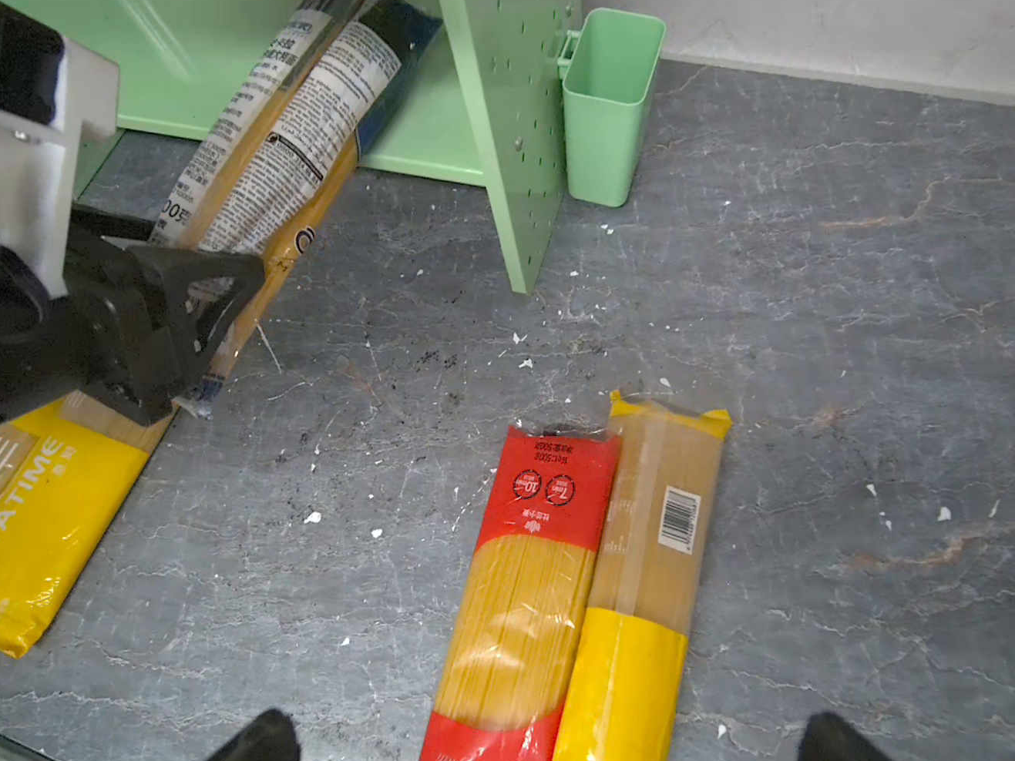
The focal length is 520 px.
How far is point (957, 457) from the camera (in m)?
0.37
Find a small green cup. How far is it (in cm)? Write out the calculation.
Location: (610, 105)
Edges: (563, 96), (645, 114)
Span in pixels = sqrt((645 - 563)^2 + (114 - 96)^2) = 84 px
True span: about 6.2 cm
Depth = focal length * true span / span in pixels = 520 * 6.2 / 84 = 38.4 cm
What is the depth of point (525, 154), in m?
0.36
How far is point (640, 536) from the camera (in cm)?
33.0
